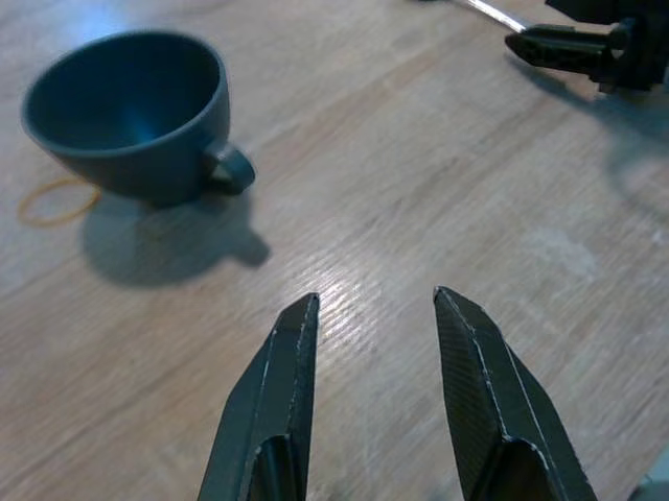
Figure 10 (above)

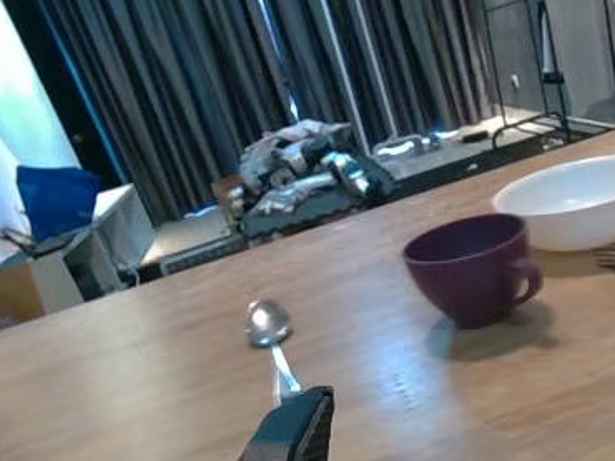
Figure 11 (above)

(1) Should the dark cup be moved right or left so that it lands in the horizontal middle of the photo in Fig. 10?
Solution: right
